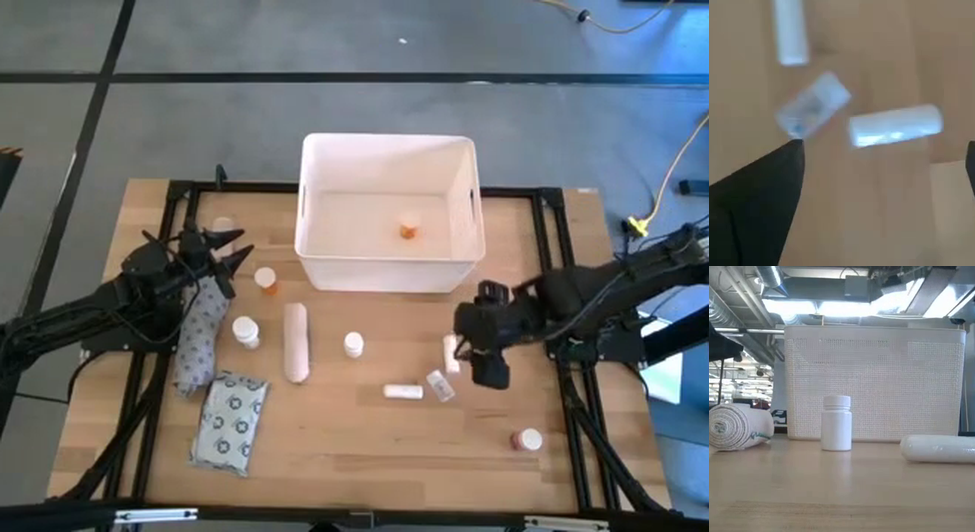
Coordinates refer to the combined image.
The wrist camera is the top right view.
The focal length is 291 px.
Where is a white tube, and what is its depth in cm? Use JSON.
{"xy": [895, 124], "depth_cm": 24.9}
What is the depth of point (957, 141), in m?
0.27
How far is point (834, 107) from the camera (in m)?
0.25
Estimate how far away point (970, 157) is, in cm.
10.5
